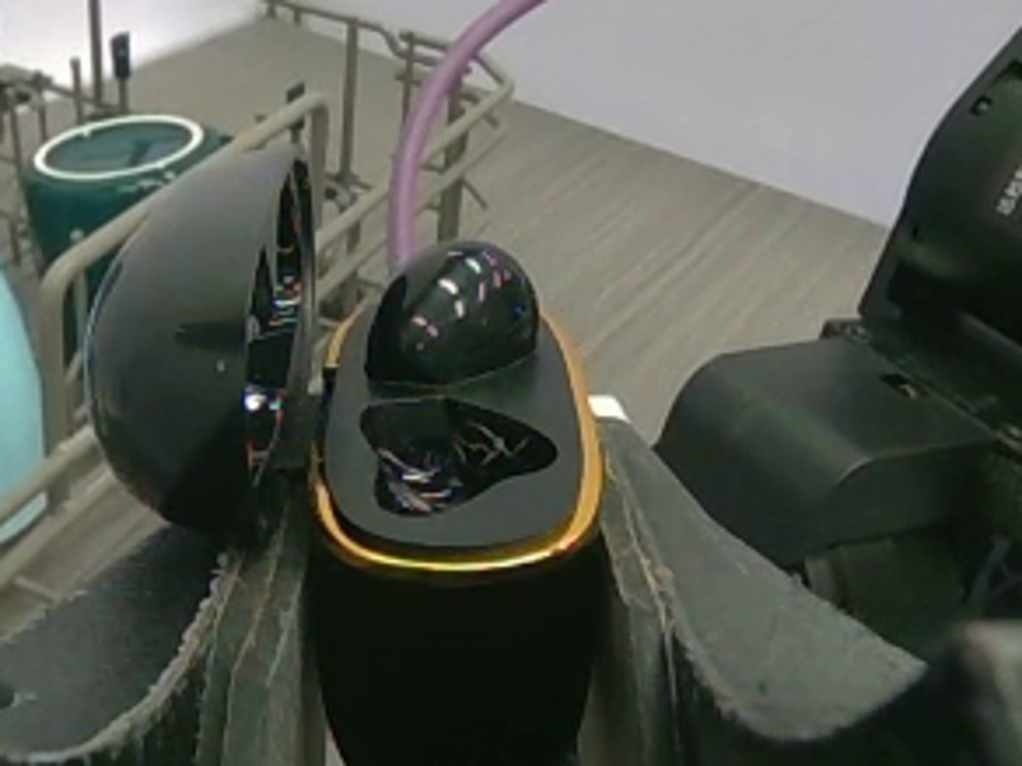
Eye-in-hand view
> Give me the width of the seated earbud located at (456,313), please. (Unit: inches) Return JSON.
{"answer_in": 0.6}
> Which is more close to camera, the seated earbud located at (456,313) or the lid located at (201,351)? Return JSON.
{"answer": "lid"}
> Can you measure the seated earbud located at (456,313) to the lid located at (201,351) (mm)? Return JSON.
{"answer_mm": 31}
